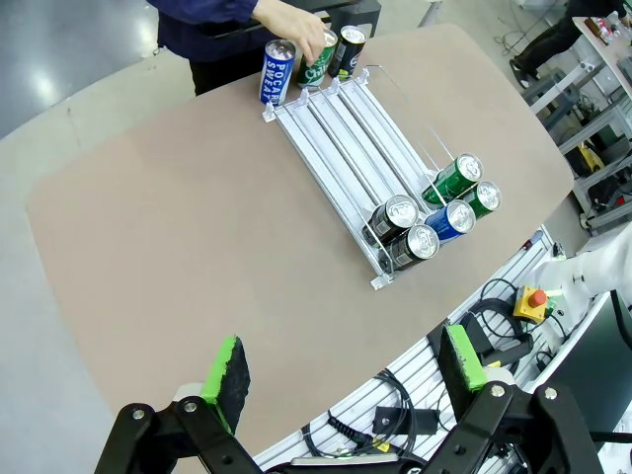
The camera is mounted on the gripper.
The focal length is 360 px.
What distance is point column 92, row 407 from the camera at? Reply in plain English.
It's roughly 111.8 cm from the lens.
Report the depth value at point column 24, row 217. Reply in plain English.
It's 123.3 cm away.
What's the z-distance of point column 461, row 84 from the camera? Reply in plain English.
About 78.7 cm.
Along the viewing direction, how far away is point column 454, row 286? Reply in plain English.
Around 63.2 cm.
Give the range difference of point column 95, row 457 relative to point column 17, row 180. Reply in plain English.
That's about -20.4 cm.
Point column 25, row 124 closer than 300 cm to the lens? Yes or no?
yes
